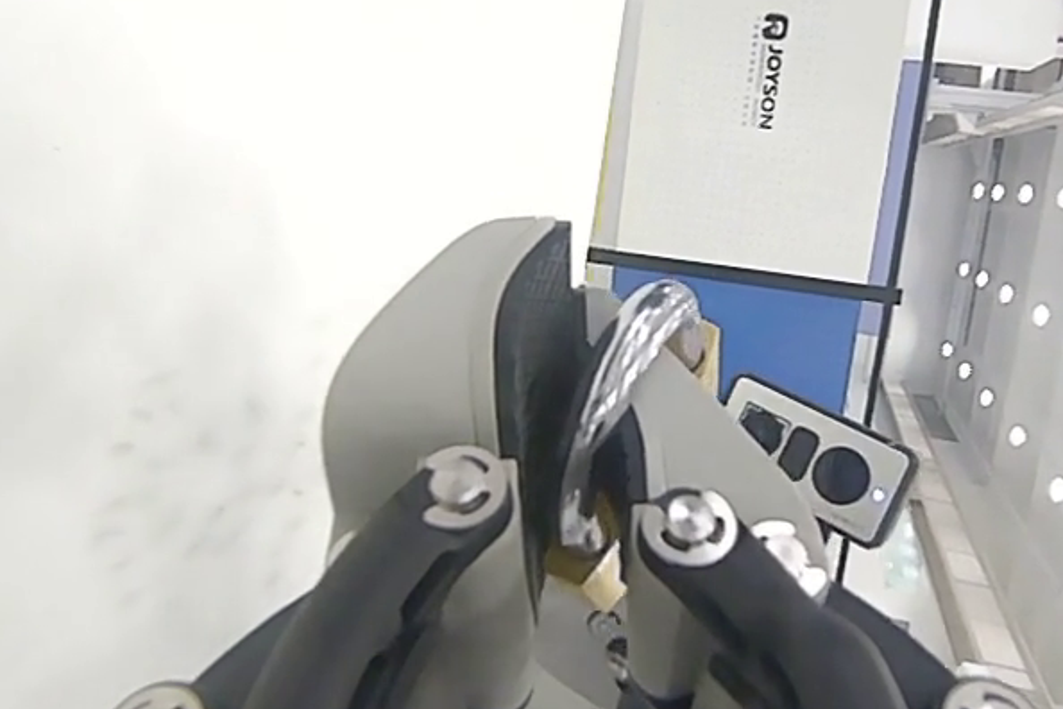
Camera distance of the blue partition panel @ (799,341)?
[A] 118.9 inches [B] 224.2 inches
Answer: [A]
